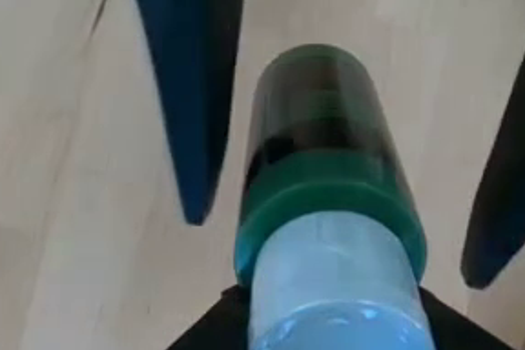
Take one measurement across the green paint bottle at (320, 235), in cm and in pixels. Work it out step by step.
Real size ≈ 3.1 cm
Opposite edges: (237, 243), (420, 227)
Size in pixels = √((420 − 237)² + (243 − 227)²) = 184 px
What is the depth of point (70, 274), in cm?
31.2
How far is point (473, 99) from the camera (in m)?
0.341
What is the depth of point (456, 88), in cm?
34.0
